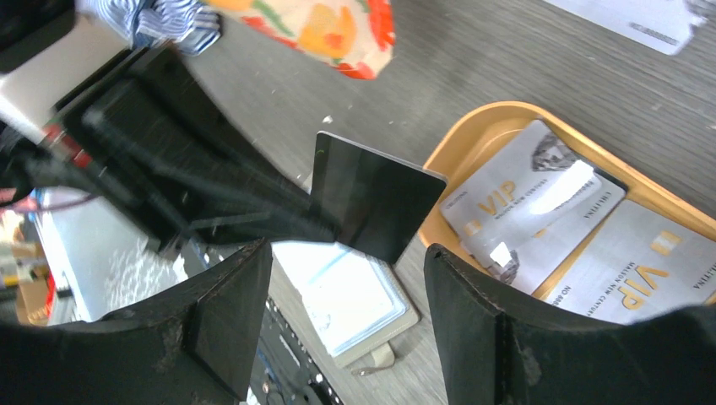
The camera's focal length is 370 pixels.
| remaining stroke from the fingertips to the white VIP card seen at (535,180) | 2.8 inches |
| required lateral move for the white VIP card seen at (535,180) | Right |
| the tan tray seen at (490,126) along-axis offset from the fingertips | 4.2 inches |
| side shift to align with the tan tray | 3.6 inches right |
